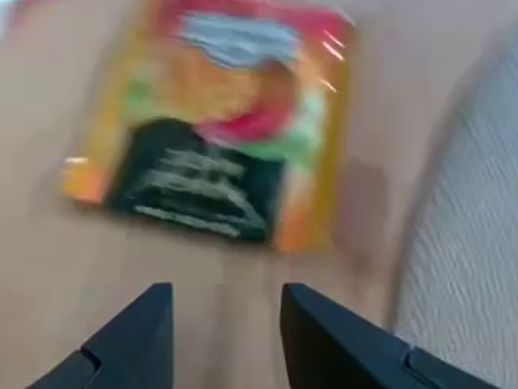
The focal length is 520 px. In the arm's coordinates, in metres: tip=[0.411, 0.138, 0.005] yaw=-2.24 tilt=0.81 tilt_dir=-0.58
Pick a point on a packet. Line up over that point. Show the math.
Packet: pixel (215, 109)
Where the gripper would land: (234, 315)
Gap right in the picture ≈ -0.003 m
Gap up in the picture ≈ 0.054 m
Picture right, in the arm's axes = (cos(yaw), sin(yaw)) = (cos(-2.24), sin(-2.24)) = (-0.620, -0.784)
Picture up, in the arm's axes = (-sin(yaw), cos(yaw)) = (0.784, -0.620)
Move = gap right · picture right + gap up · picture up = -0.003 · (-0.620, -0.784) + 0.054 · (0.784, -0.620) = (0.044, -0.031) m
Goal = tip + move = (0.411, 0.138) + (0.044, -0.031) = (0.455, 0.107) m
Distance to move = √(0.044² + (-0.031)²) = 0.054 m
Lined up before moving (within 0.02 m)? 0.054 ≥ 0.02, so no
